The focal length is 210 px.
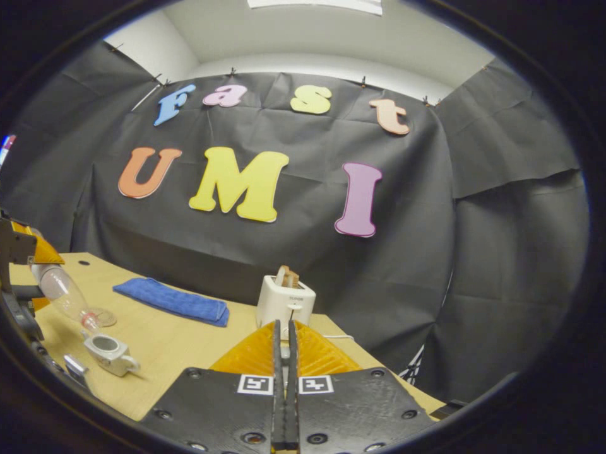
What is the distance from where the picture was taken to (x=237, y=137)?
0.77m

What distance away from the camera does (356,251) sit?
726mm

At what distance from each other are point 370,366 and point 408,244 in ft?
1.66

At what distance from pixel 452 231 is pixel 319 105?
0.89 m

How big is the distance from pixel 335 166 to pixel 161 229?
0.73 m

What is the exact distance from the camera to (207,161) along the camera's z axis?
734 millimetres

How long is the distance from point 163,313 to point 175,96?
1.26 m

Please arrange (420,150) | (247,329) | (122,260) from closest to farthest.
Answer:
1. (247,329)
2. (122,260)
3. (420,150)

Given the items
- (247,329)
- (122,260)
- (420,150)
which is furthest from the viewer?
(420,150)

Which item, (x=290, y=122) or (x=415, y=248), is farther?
(x=290, y=122)

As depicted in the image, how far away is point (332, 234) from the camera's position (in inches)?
28.55

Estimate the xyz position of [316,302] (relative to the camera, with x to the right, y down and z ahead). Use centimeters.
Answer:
(5.5, 32.5, 72.4)

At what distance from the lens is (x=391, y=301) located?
0.67m

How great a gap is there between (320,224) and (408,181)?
427mm

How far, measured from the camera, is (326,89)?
85.7 centimetres

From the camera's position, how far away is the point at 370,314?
671 mm

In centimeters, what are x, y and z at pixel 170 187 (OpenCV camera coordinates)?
(-53.4, -18.6, 68.7)

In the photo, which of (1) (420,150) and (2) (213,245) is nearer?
(2) (213,245)

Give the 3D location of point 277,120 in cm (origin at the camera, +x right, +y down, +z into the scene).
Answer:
(-10.6, -55.1, 80.4)

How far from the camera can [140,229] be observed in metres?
0.62

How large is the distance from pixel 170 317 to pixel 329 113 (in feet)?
3.58

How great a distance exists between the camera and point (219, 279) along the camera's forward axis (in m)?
0.67
